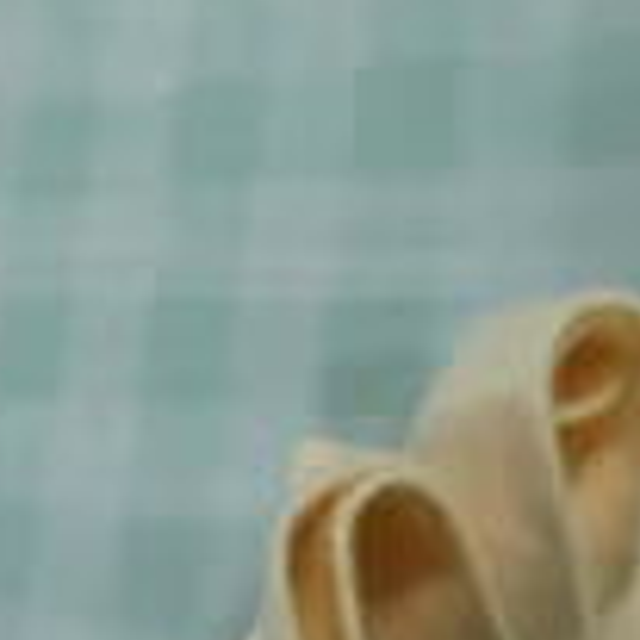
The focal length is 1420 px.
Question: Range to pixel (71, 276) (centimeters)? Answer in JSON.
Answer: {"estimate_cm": 55}

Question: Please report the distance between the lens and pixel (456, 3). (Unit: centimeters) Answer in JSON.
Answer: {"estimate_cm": 48}

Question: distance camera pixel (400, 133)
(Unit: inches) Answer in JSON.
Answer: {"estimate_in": 19}

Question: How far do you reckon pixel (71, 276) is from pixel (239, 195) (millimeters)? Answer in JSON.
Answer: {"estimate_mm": 81}

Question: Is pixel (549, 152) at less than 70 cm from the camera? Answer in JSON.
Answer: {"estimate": true}

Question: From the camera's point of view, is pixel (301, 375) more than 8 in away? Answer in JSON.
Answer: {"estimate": true}

